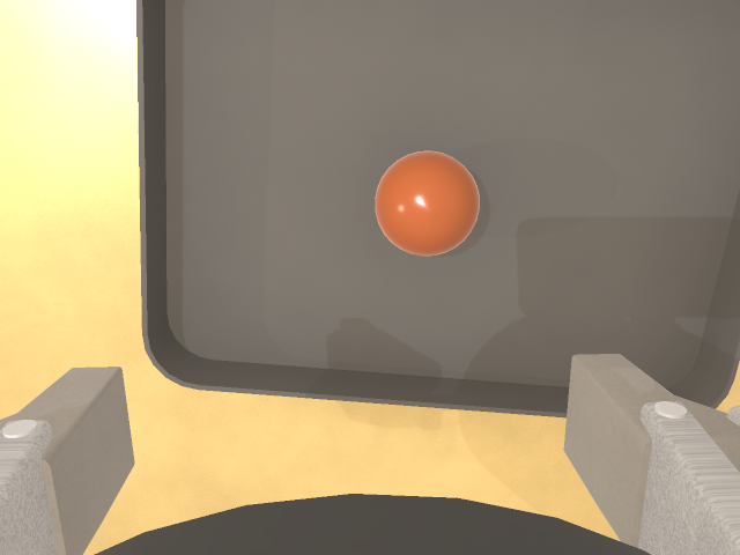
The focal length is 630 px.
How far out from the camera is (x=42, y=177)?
0.859 ft

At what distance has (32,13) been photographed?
24.4 cm

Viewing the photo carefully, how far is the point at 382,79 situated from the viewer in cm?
24.8

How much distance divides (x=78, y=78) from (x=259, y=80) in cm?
7.2

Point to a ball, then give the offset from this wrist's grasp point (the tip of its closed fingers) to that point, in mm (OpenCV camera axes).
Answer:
[427, 204], offset (24, -53, 96)

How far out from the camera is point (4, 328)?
0.281m

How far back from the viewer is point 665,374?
11.18 inches

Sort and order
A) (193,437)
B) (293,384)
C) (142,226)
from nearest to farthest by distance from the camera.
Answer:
(142,226)
(293,384)
(193,437)

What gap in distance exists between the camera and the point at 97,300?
10.90 inches

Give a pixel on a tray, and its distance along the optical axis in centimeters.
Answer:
(547,149), 25.6 centimeters

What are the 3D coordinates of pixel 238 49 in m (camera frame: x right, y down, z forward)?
(-0.051, -0.088, 0.245)

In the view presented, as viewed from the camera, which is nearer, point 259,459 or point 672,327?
point 672,327

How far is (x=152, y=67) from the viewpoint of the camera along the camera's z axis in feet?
0.760

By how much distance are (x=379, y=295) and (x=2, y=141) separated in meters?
0.167

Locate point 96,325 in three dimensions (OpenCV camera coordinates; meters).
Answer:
(-0.121, 0.021, 0.280)

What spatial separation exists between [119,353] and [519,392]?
17.8cm

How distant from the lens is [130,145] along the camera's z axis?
0.847ft

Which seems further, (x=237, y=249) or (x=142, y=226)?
(x=237, y=249)

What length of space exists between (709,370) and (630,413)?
7.80 inches
